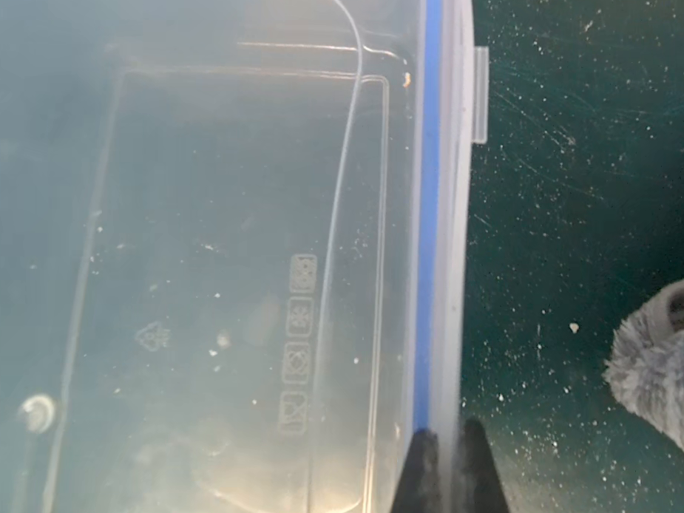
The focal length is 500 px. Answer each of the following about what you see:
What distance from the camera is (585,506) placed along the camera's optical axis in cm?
17.7

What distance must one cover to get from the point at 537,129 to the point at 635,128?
3.9 cm

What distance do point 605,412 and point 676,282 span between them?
52 mm

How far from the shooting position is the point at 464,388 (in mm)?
187

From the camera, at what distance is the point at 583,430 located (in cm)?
17.8

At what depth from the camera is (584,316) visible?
0.586 ft

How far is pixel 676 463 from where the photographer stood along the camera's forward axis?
172mm

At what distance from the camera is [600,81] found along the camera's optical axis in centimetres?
17.9

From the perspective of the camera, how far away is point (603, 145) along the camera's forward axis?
17.8cm

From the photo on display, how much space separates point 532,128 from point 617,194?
4.0 cm

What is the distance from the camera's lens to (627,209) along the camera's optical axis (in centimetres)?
17.6

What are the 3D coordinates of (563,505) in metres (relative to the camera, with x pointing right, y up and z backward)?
(0.080, -0.081, -0.179)

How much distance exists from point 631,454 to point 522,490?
41mm

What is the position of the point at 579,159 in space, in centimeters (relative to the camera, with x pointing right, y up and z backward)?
(9.4, 3.6, -18.0)

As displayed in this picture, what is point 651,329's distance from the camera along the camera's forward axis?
6.50 inches

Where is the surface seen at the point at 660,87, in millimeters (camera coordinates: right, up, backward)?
(128, 63, -174)
